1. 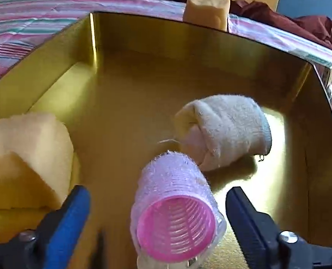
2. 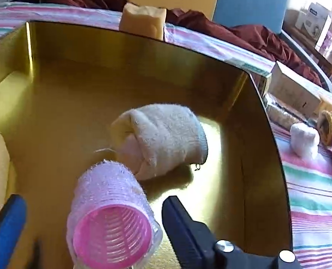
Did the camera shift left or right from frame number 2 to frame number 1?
Left.
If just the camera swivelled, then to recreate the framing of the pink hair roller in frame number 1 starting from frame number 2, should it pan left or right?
Left.
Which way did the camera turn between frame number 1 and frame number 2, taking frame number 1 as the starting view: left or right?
Right.
